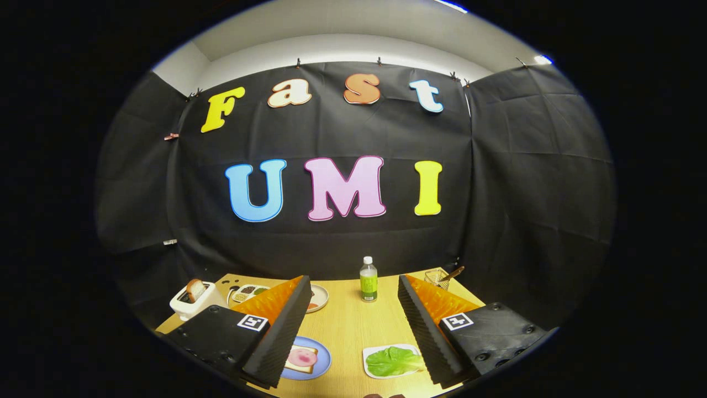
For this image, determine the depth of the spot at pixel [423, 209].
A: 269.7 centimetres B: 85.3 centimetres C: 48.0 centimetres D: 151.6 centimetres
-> B: 85.3 centimetres
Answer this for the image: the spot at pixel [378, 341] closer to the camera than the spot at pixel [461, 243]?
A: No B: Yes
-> B: Yes
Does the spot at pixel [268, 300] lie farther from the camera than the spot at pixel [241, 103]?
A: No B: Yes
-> A: No
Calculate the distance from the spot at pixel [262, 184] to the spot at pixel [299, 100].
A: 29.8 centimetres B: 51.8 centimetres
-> B: 51.8 centimetres
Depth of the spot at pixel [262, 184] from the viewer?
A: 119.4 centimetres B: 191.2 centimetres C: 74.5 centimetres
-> C: 74.5 centimetres
